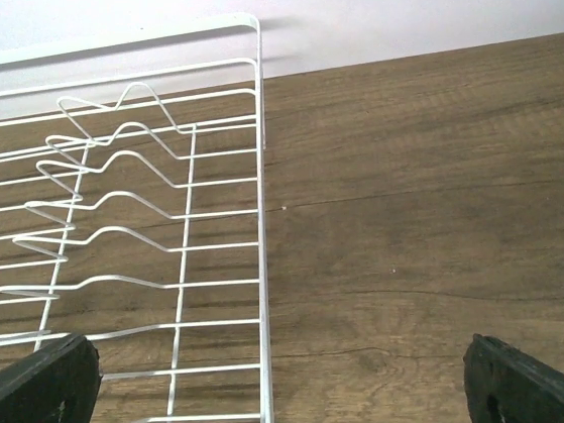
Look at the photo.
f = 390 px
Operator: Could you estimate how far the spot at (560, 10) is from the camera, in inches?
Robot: 15.1 in
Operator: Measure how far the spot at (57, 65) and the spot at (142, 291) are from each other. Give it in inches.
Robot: 10.0 in
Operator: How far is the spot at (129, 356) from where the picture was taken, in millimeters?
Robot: 292 mm
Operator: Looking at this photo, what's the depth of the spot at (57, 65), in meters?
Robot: 0.395 m
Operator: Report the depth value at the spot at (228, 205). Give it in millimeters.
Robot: 349 mm
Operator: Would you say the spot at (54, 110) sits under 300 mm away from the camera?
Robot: no
